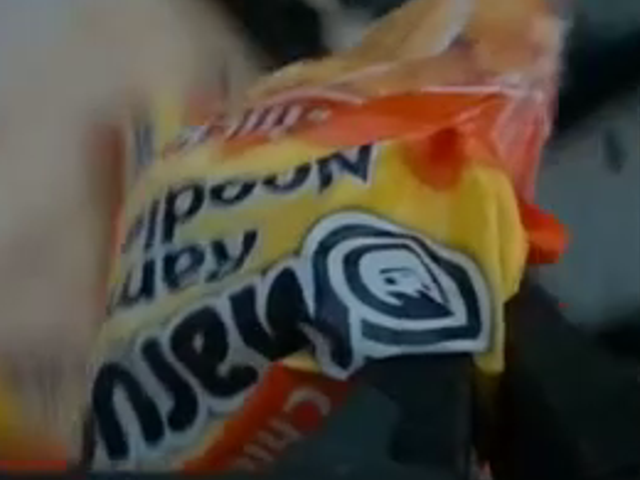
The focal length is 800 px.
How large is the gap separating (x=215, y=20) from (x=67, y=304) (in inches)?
11.24

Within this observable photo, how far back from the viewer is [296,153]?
102mm

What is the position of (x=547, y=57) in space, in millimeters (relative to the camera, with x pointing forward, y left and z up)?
(117, -35, 28)

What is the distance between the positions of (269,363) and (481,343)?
2.3 cm

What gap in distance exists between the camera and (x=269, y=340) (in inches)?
3.49

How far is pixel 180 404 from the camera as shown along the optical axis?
0.094 meters

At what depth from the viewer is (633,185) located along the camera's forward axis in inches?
161.98

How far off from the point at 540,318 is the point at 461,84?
3.6cm

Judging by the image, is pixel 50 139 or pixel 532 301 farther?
pixel 50 139

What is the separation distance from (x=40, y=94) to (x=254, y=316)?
0.428 m

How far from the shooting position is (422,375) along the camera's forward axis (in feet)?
0.250

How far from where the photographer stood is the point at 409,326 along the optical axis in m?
0.083

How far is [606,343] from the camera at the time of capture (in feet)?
2.465

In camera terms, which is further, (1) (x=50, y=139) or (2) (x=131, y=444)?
(1) (x=50, y=139)

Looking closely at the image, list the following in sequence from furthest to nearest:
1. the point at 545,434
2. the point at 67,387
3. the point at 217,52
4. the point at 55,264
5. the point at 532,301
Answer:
1. the point at 217,52
2. the point at 55,264
3. the point at 67,387
4. the point at 532,301
5. the point at 545,434

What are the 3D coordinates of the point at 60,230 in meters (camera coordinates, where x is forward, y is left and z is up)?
(0.451, 0.140, 0.006)

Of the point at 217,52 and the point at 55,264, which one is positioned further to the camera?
the point at 217,52

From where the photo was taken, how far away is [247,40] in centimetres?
64.7

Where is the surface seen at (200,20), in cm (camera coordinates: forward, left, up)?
(61.3, 9.0, 16.9)

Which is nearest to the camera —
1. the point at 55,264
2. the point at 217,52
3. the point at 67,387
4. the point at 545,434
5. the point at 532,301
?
the point at 545,434

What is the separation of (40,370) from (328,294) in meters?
0.311

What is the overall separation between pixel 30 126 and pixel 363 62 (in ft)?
1.269

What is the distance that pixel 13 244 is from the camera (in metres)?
0.427
